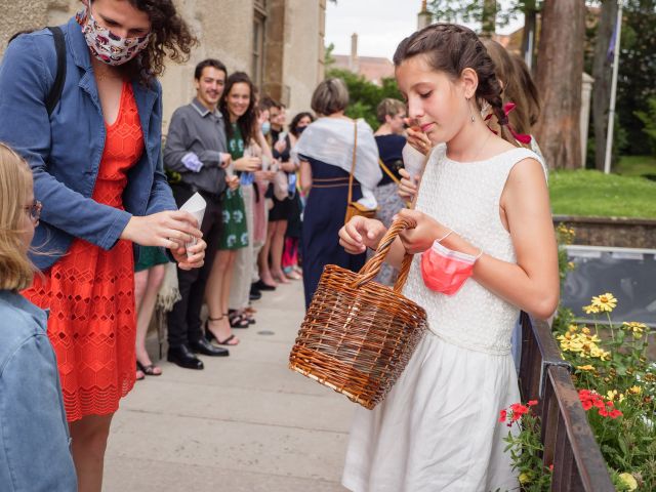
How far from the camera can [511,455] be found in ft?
7.39

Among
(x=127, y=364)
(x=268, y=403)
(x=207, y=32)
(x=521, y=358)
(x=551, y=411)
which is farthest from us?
(x=207, y=32)

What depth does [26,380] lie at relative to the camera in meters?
1.59

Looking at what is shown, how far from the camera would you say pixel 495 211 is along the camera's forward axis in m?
2.20

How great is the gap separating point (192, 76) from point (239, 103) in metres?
0.91

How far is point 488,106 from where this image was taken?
2.45m

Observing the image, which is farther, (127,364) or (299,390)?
(299,390)

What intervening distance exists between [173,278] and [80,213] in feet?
12.3

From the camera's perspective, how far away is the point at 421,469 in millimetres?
2217

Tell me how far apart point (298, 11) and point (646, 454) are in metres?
11.4

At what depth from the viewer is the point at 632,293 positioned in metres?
5.57

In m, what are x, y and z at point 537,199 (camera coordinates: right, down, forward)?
(0.53, -0.12, 2.11)

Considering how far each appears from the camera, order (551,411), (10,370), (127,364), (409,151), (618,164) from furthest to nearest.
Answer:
(618,164), (409,151), (127,364), (551,411), (10,370)

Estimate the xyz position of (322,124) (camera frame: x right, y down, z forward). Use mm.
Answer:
(-41, -885, 6121)

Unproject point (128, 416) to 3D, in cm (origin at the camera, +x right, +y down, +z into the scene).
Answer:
(-115, 99, 486)

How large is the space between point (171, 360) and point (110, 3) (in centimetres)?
411

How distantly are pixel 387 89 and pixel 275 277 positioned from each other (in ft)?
86.1

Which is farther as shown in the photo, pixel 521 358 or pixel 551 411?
pixel 521 358

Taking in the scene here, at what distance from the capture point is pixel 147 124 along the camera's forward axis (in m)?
2.59

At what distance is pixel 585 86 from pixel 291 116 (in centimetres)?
1340

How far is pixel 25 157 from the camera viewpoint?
2.29 meters

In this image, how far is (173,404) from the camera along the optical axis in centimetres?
513
